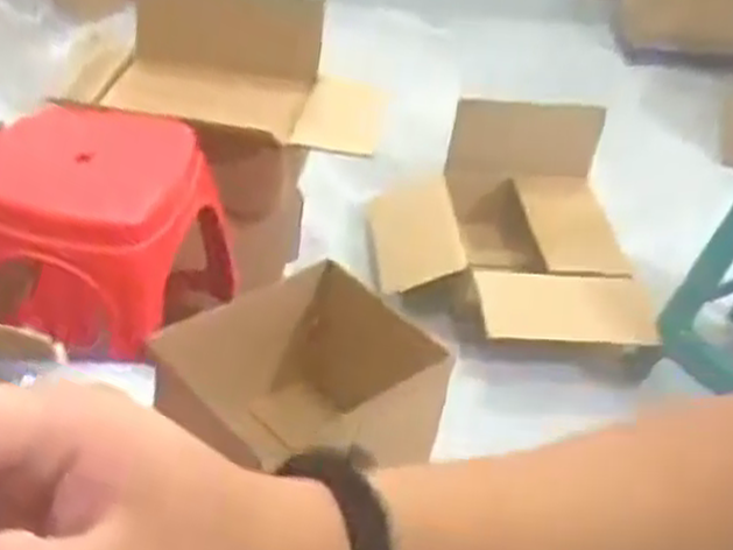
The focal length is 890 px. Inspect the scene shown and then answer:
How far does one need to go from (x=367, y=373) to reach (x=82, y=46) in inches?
25.09

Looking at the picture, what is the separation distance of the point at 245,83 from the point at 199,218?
1.184ft

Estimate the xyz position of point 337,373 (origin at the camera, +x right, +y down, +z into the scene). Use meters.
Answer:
(-0.045, 0.149, 1.346)

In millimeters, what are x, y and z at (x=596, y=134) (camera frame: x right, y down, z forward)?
(453, -278, 1844)

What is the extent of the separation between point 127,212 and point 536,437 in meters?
0.785

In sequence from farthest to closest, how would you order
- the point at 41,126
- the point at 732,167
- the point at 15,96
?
the point at 732,167
the point at 15,96
the point at 41,126

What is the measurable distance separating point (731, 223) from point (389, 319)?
21.97 inches

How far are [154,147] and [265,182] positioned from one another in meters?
0.199

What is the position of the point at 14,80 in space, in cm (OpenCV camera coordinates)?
(-51.8, -28.6, 128.9)

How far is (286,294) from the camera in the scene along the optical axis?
122.3 centimetres

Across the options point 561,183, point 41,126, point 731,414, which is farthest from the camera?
point 561,183

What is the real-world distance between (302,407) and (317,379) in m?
0.052

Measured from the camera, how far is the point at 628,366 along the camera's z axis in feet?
5.069

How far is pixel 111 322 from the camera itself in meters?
1.160

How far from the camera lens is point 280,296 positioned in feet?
4.005

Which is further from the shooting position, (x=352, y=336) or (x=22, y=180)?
(x=352, y=336)

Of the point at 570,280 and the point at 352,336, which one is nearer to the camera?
the point at 352,336

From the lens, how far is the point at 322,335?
1.295m

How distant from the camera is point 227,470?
25.7 centimetres

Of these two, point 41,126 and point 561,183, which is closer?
point 41,126

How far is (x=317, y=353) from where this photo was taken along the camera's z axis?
131.5 centimetres

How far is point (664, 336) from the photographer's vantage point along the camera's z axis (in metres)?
1.571

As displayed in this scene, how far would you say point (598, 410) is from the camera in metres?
1.565
